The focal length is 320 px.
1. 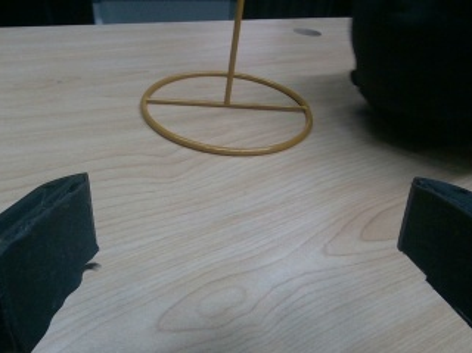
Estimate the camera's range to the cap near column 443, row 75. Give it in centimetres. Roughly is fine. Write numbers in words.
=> twenty-three centimetres
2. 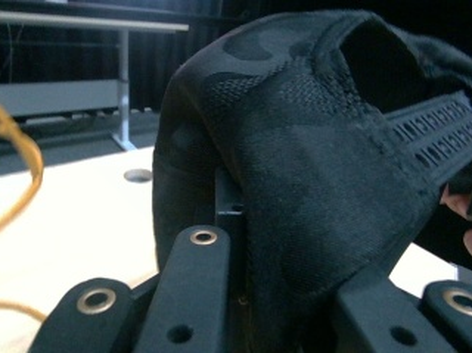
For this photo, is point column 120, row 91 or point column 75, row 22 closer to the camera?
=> point column 75, row 22
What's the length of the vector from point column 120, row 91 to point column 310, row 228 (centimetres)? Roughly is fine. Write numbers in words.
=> one hundred eighty-five centimetres
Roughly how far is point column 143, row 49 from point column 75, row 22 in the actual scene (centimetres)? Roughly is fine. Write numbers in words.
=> one hundred fifteen centimetres
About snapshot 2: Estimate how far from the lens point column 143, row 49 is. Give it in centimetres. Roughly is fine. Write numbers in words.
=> two hundred twelve centimetres
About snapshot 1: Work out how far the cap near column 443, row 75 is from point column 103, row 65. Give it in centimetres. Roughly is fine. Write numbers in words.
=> thirty-two centimetres
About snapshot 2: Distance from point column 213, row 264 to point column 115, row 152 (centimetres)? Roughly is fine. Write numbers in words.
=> one hundred ninety-two centimetres
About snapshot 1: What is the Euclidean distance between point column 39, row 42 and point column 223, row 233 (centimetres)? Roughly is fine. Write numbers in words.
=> thirty-eight centimetres
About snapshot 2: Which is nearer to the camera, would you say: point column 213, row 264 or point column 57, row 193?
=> point column 213, row 264
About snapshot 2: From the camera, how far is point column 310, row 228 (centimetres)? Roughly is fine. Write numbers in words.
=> seven centimetres
